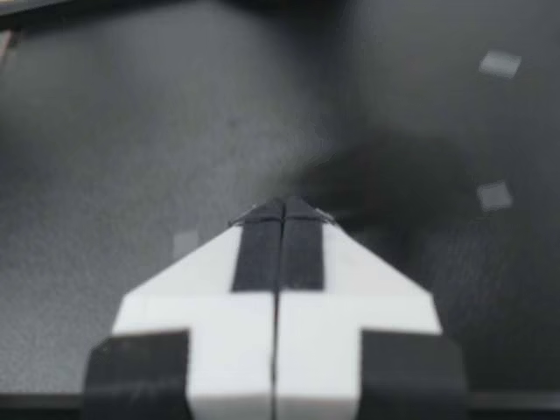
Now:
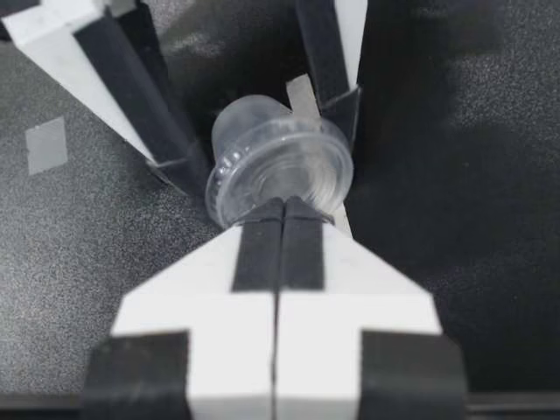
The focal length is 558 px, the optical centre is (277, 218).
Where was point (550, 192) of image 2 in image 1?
[457, 306]
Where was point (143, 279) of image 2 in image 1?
hidden
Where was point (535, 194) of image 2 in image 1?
[449, 305]
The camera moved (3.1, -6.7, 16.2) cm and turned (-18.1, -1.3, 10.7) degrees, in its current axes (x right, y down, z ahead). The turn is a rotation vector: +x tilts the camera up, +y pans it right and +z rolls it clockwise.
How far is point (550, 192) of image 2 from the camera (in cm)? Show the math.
Same point in image 1: (457, 306)
Lens distortion: small
Corrected for the turn = (457, 306) rotated by (18.1, 1.3, -10.7) degrees = (470, 92)
Parallax in y = 92 - 192 = -100 px
Pixels from centre = 92 - 218 = -126 px
Depth = (focal length * move down - pixels from centre * move ahead) / parallax = (558 * (-6.7) - (-126) * 16.2) / (-100) = (-3738.6 - (-2041.2)) / (-100) = -1697.4 / (-100) = 17.0 cm
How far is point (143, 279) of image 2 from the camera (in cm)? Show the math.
Same point in image 1: hidden, so can't triangulate
Depth by eye ~ 20.2 cm
